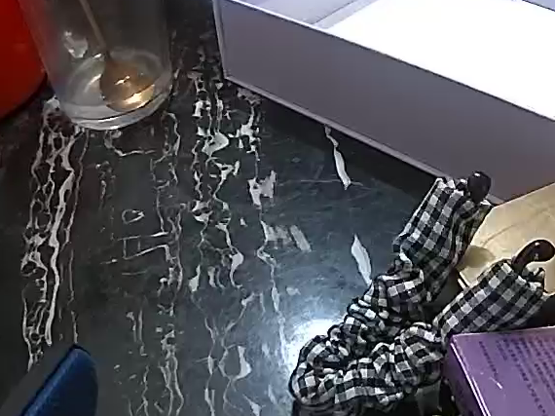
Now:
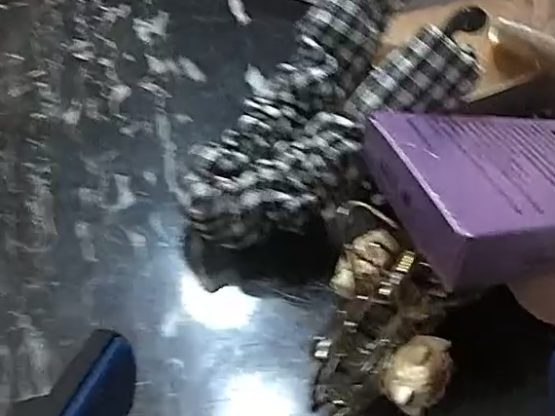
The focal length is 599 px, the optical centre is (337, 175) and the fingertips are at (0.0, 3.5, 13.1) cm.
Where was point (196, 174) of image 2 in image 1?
[305, 366]
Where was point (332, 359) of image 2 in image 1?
out of view
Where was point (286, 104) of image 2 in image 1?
[382, 308]
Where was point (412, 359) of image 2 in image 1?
out of view
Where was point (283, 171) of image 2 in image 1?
[377, 371]
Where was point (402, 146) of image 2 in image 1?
[473, 374]
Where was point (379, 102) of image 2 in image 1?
[457, 324]
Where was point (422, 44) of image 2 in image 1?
[495, 278]
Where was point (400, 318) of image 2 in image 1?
out of view
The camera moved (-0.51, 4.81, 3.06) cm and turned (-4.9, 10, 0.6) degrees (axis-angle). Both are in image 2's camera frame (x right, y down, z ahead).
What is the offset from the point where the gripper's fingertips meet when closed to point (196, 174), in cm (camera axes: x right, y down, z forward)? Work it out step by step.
Same point in image 1: (305, 366)
Lens distortion: small
Corrected for the turn = (305, 366) rotated by (4.9, -10, -0.6) degrees = (202, 316)
Disparity in y = 316 - 174 = 142 px
Pixels from centre = 316 - 175 = 141 px
Depth = (focal length × move down - pixels from centre × move ahead) / disparity = (599 × 4.81 - 141 × 3.06) / 142 = (2881.19 - 431.46) / 142 = 2449.73 / 142 = 17.3 cm
Right of the camera = (x - centre x) × depth / focal length = (196 - 337) × 17.3 / 599 = -4.1 cm
Down from the camera = (y - centre y) × depth / focal length = (174 - 175) × 17.3 / 599 = 0.0 cm
Offset = (right, down, depth) - fingertips = (-4.1, 0.0, 17.3) - (0.0, 3.5, 13.1) = (-4.1, -3.5, 4.2) cm
Between the fingers? no
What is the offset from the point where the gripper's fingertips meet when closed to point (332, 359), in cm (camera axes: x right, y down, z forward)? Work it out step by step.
Same point in image 1: out of view, so can't triangulate
Depth ≈ 14.1 cm
Right of the camera ≈ -0.1 cm
Down from the camera ≈ 4.5 cm
Offset = (right, down, depth) - fingertips = (-0.1, 4.5, 14.1) - (0.0, 3.5, 13.1) = (-0.1, 1.0, 1.0) cm
Between the fingers? maybe
